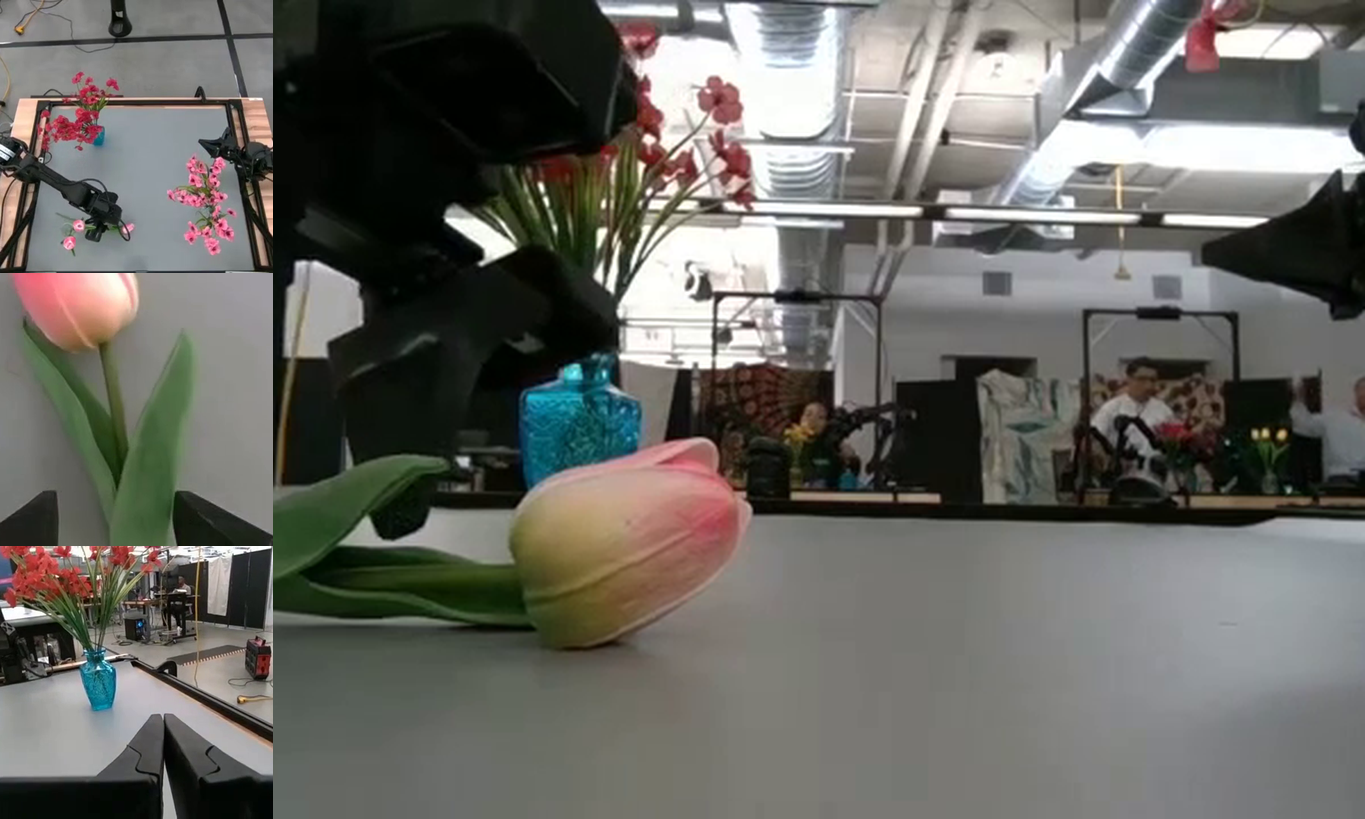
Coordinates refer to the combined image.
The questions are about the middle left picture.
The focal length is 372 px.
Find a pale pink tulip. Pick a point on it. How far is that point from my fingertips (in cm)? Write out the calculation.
Where the fingertips would meet: pixel (116, 510), depth ≈ 11.0 cm
Pale pink tulip: pixel (73, 288), depth ≈ 10.1 cm
Ahead = object depth − fingertip depth = 10.1 − 11.0 = -0.9 cm
Right of the fingertips ≈ -1.2 cm
Down from the fingertips ≈ -6.2 cm
Total distance = √(ahead² + right² + down²) = √((-0.9)² + (-1.2)² + (-6.2)²) = 6.4 cm
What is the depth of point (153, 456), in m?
0.123
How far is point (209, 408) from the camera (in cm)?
14.1
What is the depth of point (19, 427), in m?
0.126
